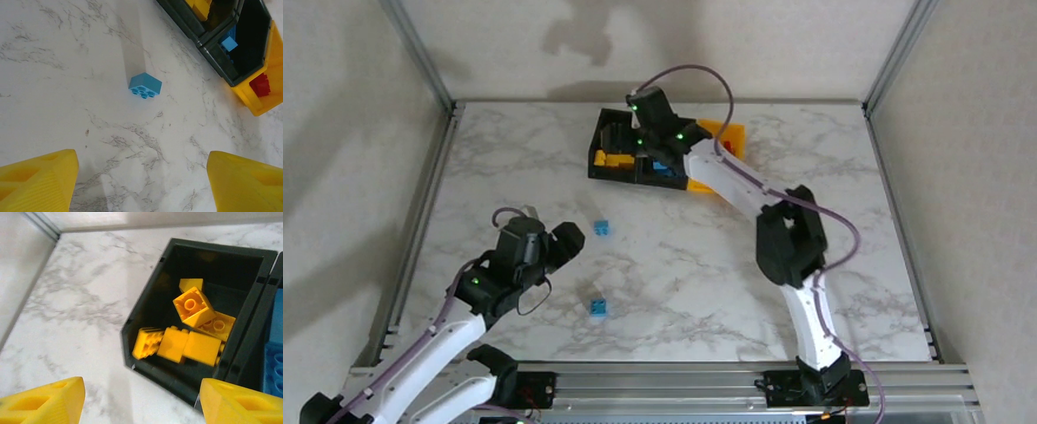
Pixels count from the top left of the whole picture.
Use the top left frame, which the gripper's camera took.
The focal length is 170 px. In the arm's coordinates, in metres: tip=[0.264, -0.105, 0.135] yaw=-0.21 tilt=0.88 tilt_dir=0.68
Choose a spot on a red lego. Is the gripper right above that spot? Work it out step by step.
Red lego: pixel (261, 85)
Spot straight below the gripper: (75, 141)
Error right in the image ~ 0.386 m
Error up in the image ~ 0.115 m
Image right, in the arm's axes = (cos(yaw), sin(yaw)) = (cos(-0.21), sin(-0.21)) = (0.978, -0.208)
Image up, in the arm's axes = (-sin(yaw), cos(yaw)) = (0.208, 0.978)
Move = error right * image right + error up * image up = 0.386 * (0.978, -0.208) + 0.115 * (0.208, 0.978) = (0.401, 0.032) m
Target = tip + move = (0.264, -0.105) + (0.401, 0.032) = (0.665, -0.073) m
Length of the move = sqrt(0.401**2 + 0.032**2) = 0.402 m
Lined up (within 0.02 m)? 0.402 >= 0.02, so no
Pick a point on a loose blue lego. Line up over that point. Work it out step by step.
Loose blue lego: pixel (145, 85)
Spot straight below the gripper: (75, 141)
Error right in the image ~ 0.074 m
Error up in the image ~ 0.071 m
Image right, in the arm's axes = (cos(yaw), sin(yaw)) = (cos(-0.21), sin(-0.21)) = (0.978, -0.208)
Image up, in the arm's axes = (-sin(yaw), cos(yaw)) = (0.208, 0.978)
Move = error right * image right + error up * image up = 0.074 * (0.978, -0.208) + 0.071 * (0.208, 0.978) = (0.087, 0.054) m
Target = tip + move = (0.264, -0.105) + (0.087, 0.054) = (0.351, -0.051) m
Length of the move = sqrt(0.087**2 + 0.054**2) = 0.102 m
Lined up already (within 0.02 m)? 0.102 >= 0.02, so no
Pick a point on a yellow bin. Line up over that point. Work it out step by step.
Yellow bin: pixel (252, 104)
Spot straight below the gripper: (75, 141)
Error right in the image ~ 0.369 m
Error up in the image ~ 0.072 m
Image right, in the arm's axes = (cos(yaw), sin(yaw)) = (cos(-0.21), sin(-0.21)) = (0.978, -0.208)
Image up, in the arm's axes = (-sin(yaw), cos(yaw)) = (0.208, 0.978)
Move = error right * image right + error up * image up = 0.369 * (0.978, -0.208) + 0.072 * (0.208, 0.978) = (0.376, -0.006) m
Target = tip + move = (0.264, -0.105) + (0.376, -0.006) = (0.640, -0.111) m
Length of the move = sqrt(0.376**2 + (-0.006)**2) = 0.376 m
Lined up already (within 0.02 m)? 0.376 >= 0.02, so no
